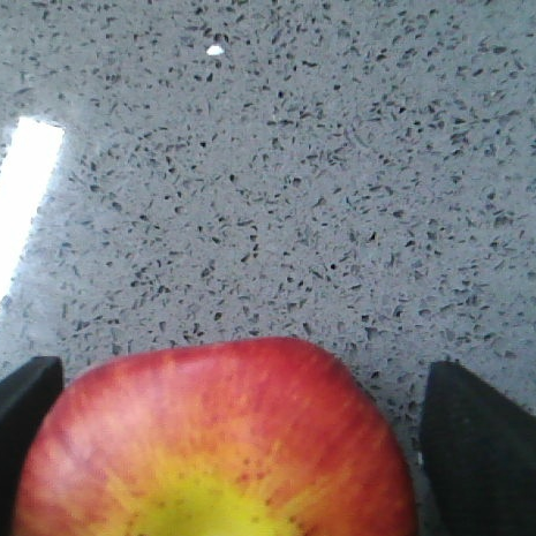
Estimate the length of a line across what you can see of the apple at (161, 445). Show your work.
Real size ≈ 5.8 cm
Opposite edges: (31, 445), (397, 445)
Size in the image = 397 - 31 = 366 px
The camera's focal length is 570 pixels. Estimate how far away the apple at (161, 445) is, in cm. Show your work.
Distance = focal length * real size / size in the image = 570 * 5.8 / 366 = 9.0 cm
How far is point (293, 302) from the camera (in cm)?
15.6
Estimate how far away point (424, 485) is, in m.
0.145
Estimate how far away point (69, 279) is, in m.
0.157
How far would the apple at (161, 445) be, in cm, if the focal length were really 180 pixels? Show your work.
Distance = focal length * real size / size in the image = 180 * 5.8 / 366 = 2.9 cm
